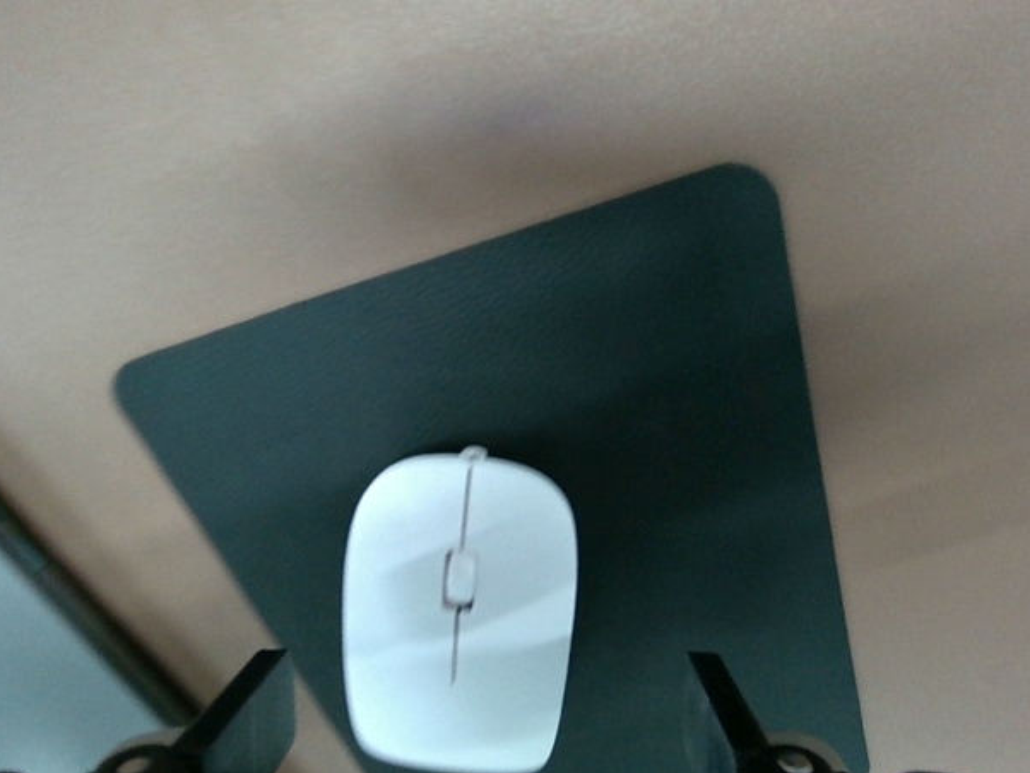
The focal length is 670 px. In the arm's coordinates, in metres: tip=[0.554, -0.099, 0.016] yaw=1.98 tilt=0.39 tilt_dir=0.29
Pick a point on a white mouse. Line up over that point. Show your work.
White mouse: at (462, 609)
Where the gripper would land: (494, 641)
Gap right in the image ≈ -0.008 m
Gap up in the image ≈ 0.010 m
Image right, in the arm's axes = (cos(yaw), sin(yaw)) = (cos(1.98), sin(1.98)) = (-0.398, 0.917)
Image up, in the arm's axes = (-sin(yaw), cos(yaw)) = (-0.917, -0.398)
Move = gap right · image right + gap up · image up = -0.008 · (-0.398, 0.917) + 0.010 · (-0.917, -0.398) = (-0.006, -0.011) m
Goal = tip + move = (0.554, -0.099) + (-0.006, -0.011) = (0.548, -0.110) m
Distance to move = √((-0.006)² + (-0.011)²) = 0.013 m
Lined up already (within 0.02 m)? 0.013 < 0.02, so yes
